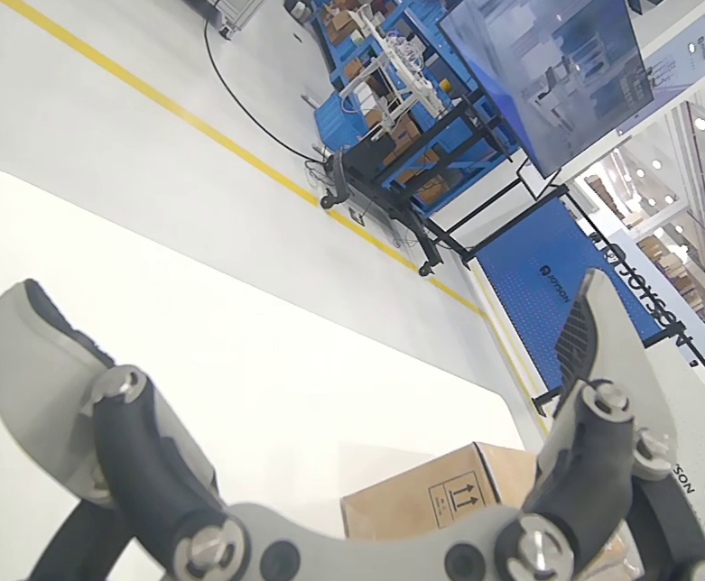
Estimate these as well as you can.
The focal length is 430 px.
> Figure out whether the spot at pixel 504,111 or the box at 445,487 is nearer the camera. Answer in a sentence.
For the box at 445,487 versus the spot at pixel 504,111, closer to the camera is the box at 445,487.
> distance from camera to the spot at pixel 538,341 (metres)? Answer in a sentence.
In this image, the depth of the spot at pixel 538,341 is roughly 3.372 m.
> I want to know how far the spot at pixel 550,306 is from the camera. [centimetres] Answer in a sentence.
In camera coordinates, the spot at pixel 550,306 has a depth of 339.6 cm.
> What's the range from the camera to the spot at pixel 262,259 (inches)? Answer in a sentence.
The spot at pixel 262,259 has a depth from the camera of 68.2 in.
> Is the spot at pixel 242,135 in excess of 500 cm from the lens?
no
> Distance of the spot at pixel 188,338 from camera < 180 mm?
no
